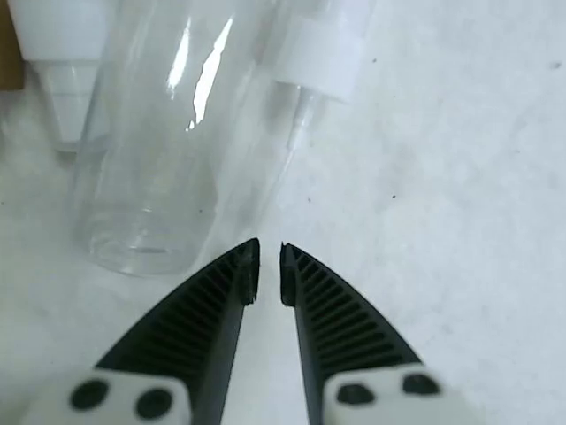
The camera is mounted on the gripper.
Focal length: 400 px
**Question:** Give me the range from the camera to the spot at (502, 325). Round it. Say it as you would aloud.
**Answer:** seventeen centimetres

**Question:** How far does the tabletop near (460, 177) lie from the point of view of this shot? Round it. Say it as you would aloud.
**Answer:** fifteen centimetres

